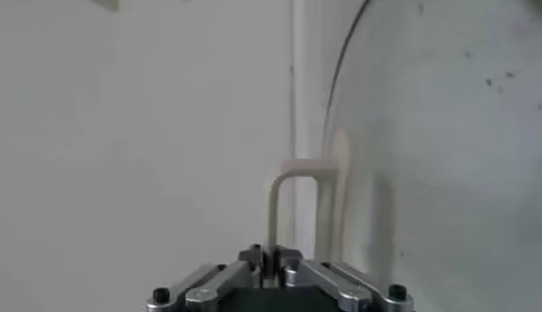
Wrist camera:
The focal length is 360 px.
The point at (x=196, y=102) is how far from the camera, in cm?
56.3cm
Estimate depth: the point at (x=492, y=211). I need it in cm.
13.7cm
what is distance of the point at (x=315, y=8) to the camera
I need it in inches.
15.4in
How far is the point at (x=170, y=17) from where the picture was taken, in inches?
21.4in
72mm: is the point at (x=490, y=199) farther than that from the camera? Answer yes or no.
yes
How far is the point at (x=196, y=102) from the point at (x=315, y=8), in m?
0.249m
